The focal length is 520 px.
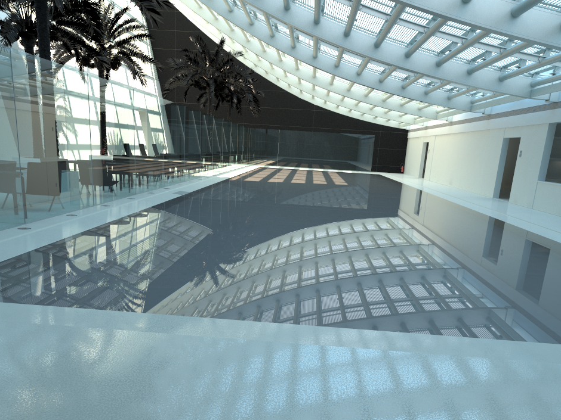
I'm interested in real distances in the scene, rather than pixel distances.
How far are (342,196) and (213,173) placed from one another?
937 centimetres

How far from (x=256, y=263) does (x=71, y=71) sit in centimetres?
599

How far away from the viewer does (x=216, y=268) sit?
6473 mm

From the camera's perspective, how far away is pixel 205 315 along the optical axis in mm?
4632

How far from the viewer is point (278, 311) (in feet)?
16.0

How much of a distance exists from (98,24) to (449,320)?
1191 centimetres

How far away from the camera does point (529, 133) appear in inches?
722

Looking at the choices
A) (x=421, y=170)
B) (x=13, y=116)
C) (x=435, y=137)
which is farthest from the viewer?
(x=421, y=170)

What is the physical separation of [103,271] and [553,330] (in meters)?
4.79

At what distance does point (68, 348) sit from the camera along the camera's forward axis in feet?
11.7

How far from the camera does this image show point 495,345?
4.27 m

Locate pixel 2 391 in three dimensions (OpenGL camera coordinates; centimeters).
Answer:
(-163, -105, -289)

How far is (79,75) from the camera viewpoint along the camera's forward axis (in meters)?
10.7

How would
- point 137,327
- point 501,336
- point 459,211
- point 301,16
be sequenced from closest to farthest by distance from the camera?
point 137,327, point 501,336, point 459,211, point 301,16

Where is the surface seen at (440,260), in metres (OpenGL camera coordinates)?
(2.43, -0.76, -7.92)

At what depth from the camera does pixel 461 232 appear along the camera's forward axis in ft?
36.2

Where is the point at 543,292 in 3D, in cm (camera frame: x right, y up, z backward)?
(319, -99, -627)

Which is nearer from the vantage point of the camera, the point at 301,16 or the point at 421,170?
the point at 301,16

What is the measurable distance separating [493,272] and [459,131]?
21.1m

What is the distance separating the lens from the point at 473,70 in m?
16.0

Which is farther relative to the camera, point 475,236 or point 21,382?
point 475,236

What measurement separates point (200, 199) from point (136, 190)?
1.70 meters

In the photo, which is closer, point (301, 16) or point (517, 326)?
point (517, 326)
